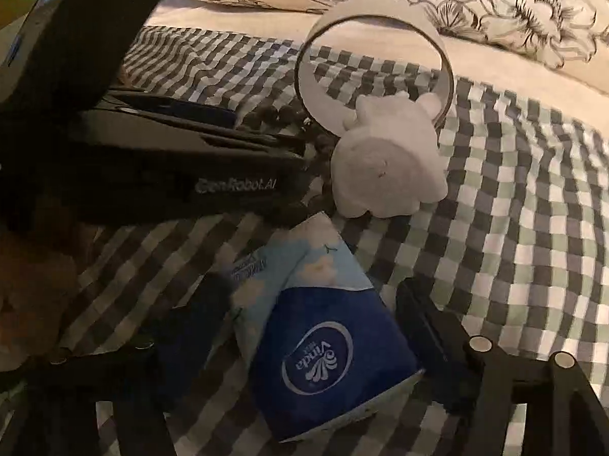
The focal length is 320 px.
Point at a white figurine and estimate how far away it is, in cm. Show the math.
Location: (388, 167)
Opposite edges: (331, 160), (438, 151)
Size in pixels = sqrt((438 - 331)**2 + (160 - 151)**2) = 107 px
True size ~ 4.4 cm
Depth = focal length * true size / size in pixels = 320 * 4.4 / 107 = 13.2 cm
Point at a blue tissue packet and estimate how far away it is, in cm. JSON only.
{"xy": [325, 351], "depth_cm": 8.6}
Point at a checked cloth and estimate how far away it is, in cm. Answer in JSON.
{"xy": [557, 241], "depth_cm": 11.7}
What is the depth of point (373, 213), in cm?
13.8
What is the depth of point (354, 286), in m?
0.096
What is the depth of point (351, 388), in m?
0.079
